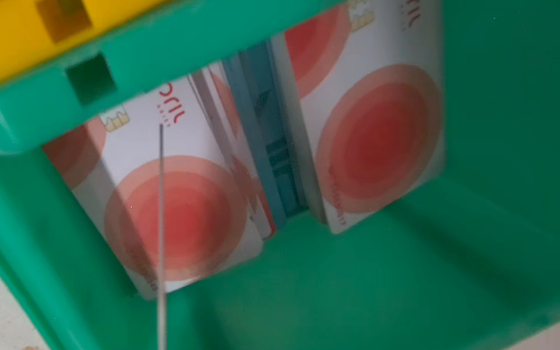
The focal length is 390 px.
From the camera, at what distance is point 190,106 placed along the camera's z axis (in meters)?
0.128

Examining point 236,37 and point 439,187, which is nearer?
point 236,37

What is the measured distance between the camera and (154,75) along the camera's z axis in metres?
0.061

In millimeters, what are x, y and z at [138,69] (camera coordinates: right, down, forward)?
(-23, -16, 59)

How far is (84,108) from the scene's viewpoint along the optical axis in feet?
0.189

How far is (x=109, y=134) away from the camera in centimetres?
12.0

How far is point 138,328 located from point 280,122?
0.305 ft

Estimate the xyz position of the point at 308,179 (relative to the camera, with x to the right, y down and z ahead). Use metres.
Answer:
(0.009, 0.002, 0.161)

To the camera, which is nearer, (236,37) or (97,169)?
(236,37)

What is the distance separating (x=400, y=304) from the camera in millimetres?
144

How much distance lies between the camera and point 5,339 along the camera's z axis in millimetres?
148

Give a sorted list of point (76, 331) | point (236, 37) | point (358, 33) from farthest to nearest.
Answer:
point (358, 33)
point (76, 331)
point (236, 37)

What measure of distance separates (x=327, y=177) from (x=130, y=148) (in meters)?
0.072

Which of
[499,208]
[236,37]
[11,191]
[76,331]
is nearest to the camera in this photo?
[236,37]

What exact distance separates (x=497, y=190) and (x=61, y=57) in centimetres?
15.3

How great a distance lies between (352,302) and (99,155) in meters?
0.098

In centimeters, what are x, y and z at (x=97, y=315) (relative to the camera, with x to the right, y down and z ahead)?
(-6.0, 4.5, 12.1)

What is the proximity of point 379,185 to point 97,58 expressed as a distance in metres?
0.130

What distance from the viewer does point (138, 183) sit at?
0.429ft

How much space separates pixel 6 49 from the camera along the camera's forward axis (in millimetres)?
51

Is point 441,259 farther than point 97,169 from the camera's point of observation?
Yes

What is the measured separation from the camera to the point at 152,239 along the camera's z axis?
142 millimetres

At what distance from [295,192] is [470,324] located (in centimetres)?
7.0
